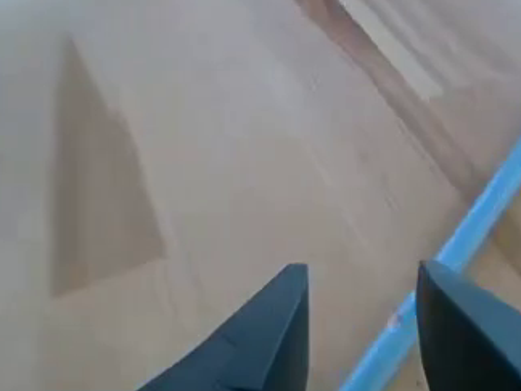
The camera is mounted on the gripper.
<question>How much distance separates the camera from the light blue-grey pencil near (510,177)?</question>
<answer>15.1 cm.</answer>
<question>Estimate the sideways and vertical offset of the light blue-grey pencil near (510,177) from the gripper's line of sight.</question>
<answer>Right 4.8 cm, then up 0.7 cm.</answer>
